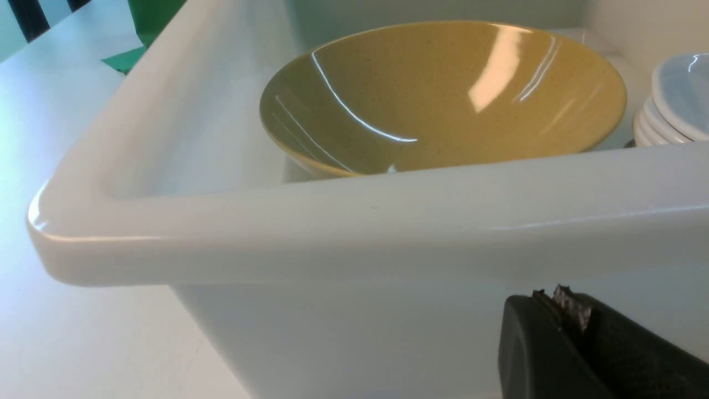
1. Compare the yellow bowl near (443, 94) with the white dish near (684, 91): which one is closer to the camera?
the white dish
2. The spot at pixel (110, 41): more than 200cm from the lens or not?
no
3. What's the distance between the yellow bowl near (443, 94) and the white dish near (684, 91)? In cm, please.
My estimate is 17.1cm.
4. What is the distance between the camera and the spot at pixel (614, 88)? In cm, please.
About 29.5cm.
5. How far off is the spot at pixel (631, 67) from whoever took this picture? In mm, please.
That's 498mm.
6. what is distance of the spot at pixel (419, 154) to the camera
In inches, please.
Roughly 15.0in.
